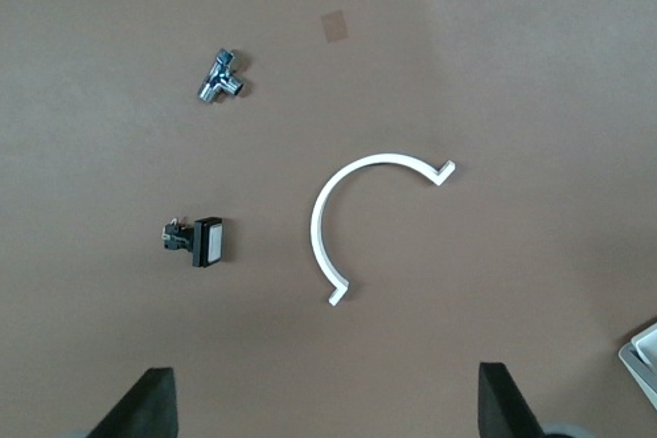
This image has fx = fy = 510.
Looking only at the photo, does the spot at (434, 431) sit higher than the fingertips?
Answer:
no
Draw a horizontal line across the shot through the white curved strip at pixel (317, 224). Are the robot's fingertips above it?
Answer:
no
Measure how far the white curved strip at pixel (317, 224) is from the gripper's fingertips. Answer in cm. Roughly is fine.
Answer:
around 38 centimetres
